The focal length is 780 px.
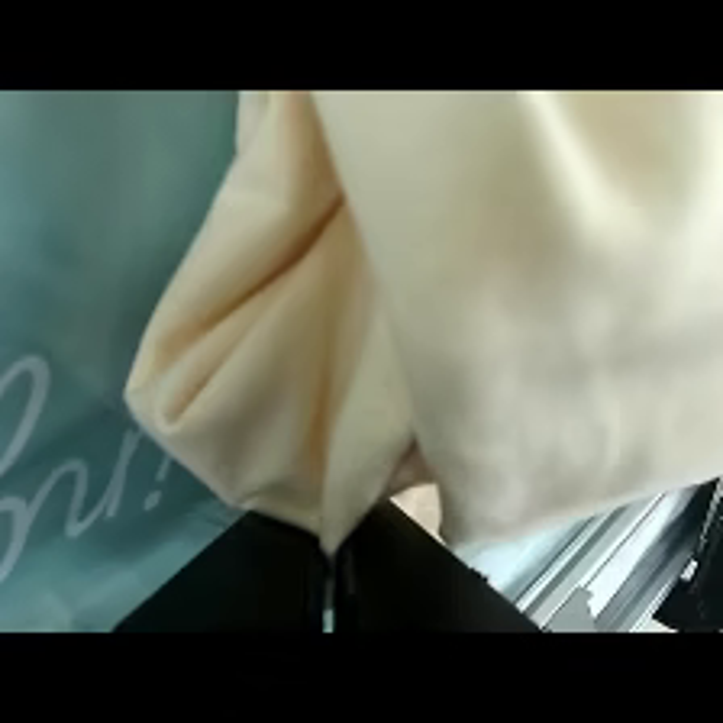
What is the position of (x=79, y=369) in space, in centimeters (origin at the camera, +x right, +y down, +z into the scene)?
(-3.7, -0.1, 11.0)

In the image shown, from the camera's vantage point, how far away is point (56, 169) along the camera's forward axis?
0.096 m

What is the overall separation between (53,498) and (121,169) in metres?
0.050

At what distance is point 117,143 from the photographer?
10.0 centimetres

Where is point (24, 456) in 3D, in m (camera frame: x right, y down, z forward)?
(-0.044, 0.012, 0.110)

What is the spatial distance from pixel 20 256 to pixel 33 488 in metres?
0.036

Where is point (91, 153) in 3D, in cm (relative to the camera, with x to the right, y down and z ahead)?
(-3.1, -2.8, 9.8)

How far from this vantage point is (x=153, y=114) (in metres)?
0.102

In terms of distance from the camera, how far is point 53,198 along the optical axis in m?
0.098

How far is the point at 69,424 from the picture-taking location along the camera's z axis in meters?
0.113

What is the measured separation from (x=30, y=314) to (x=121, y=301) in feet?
0.042

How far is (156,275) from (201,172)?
1.6 cm

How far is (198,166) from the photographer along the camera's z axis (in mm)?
110

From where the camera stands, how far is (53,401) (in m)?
0.110

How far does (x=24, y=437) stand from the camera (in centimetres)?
10.9

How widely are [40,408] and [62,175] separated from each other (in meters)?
0.033

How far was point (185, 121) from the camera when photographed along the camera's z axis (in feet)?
0.345
